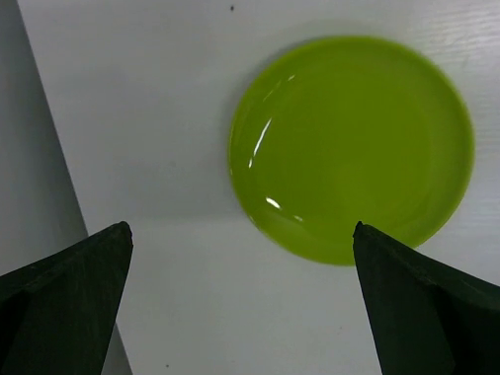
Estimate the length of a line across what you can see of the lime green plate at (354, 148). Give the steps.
True span ≈ 15.2 cm
Edge pixels: (231, 182), (468, 113)
Span in pixels = sqrt((468 - 231)^2 + (182 - 113)^2) = 247 px
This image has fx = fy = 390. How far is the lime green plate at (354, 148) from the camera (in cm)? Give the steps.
Depth = focal length * true span / span in pixels = 390 * 15.2 / 247 = 24.0 cm
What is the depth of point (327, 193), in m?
0.264
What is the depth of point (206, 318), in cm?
33.3
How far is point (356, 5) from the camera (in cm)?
22.4
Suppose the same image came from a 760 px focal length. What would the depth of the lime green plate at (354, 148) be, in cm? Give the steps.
Depth = focal length * true span / span in pixels = 760 * 15.2 / 247 = 46.8 cm
